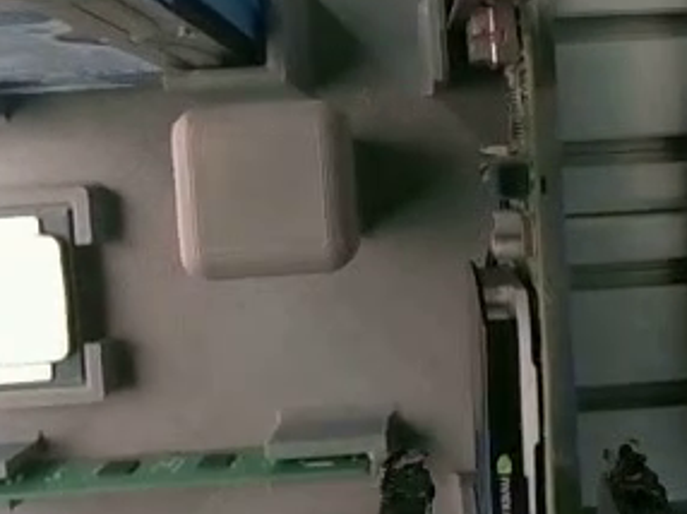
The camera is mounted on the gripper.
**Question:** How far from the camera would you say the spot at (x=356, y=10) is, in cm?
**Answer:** 29.5

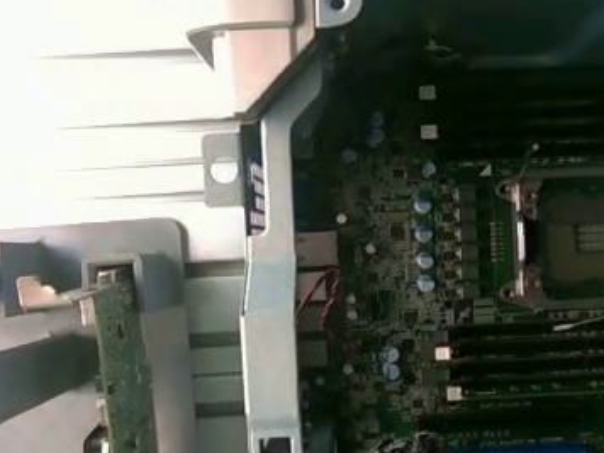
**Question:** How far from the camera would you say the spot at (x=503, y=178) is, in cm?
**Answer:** 35.1

